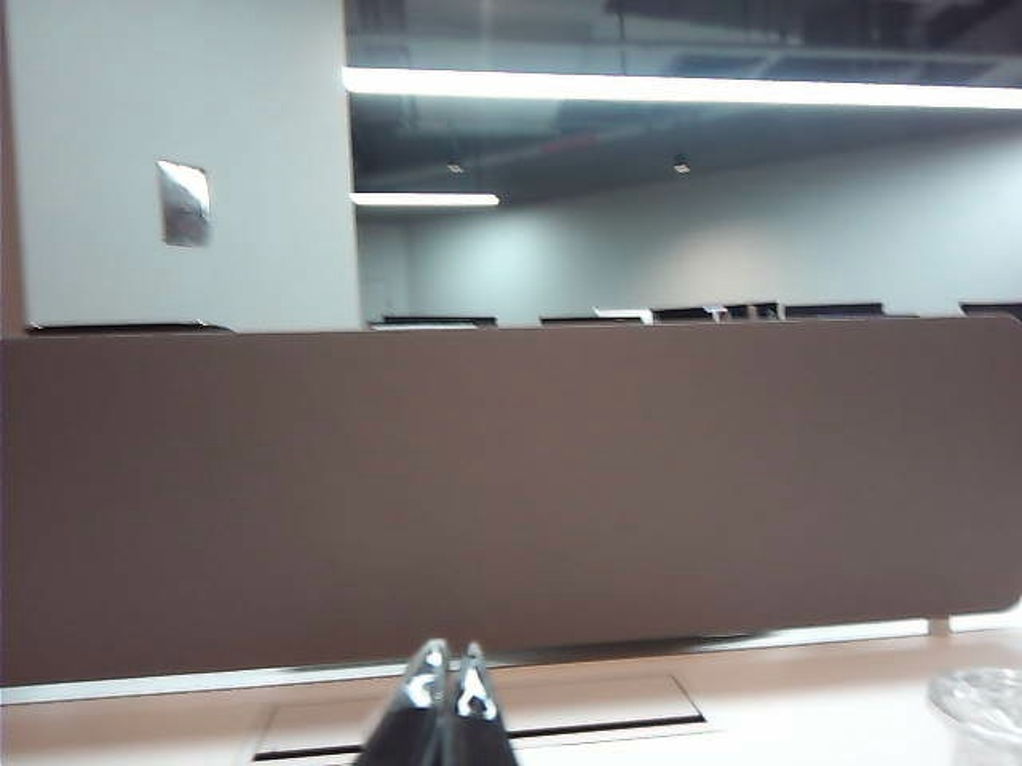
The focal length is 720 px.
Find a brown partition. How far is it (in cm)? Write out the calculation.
Position in the image: (511, 487)
Edge pixels: (507, 331), (514, 650)
Apparent size = √((514 - 507)² + (650 - 331)²) = 319 px
Physical size ≈ 32.1 cm
Depth = focal length · physical size / apparent size = 720 · 32.1 / 319 = 72.5 cm
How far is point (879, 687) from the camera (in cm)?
67.3
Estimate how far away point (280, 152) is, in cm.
230.3
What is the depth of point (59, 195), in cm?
176.5
